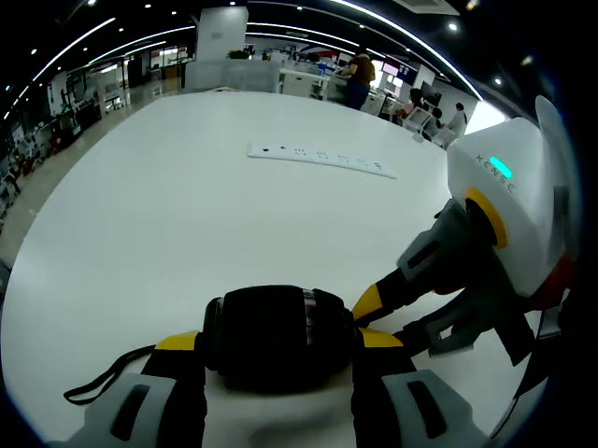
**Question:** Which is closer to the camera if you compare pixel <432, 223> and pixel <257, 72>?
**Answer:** Pixel <432, 223>

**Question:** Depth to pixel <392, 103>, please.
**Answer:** 2386mm

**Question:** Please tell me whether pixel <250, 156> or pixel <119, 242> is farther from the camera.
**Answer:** Pixel <250, 156>

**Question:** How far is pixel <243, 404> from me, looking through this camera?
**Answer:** 105mm

